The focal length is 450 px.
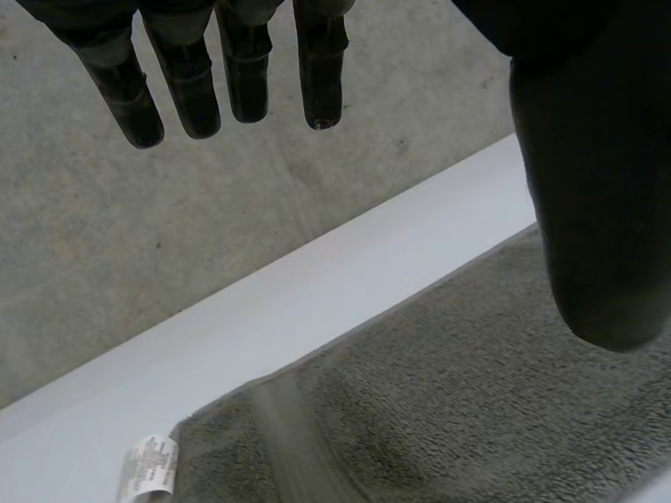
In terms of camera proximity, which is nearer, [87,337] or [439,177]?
[87,337]

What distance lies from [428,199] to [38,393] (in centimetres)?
59.0

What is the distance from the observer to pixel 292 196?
2.268ft

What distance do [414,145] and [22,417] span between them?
2.203 ft

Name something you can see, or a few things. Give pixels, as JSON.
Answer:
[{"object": "small white label", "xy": [144, 474]}]

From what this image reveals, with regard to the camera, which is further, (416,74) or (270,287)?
(416,74)

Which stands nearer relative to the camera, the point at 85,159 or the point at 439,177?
the point at 85,159

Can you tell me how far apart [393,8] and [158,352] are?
61.9cm

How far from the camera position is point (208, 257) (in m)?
0.652

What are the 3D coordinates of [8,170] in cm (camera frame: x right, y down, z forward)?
(-39.8, -9.8, 54.2)

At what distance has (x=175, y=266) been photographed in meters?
0.636

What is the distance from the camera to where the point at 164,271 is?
2.067 feet

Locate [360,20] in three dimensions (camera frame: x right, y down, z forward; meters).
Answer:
(0.039, -0.358, 0.698)

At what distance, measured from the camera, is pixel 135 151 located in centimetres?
59.7

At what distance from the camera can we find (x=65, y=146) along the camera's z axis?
1.847 ft

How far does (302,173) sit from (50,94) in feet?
1.114

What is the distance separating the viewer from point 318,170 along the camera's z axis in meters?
0.703

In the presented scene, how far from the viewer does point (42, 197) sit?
0.560 m
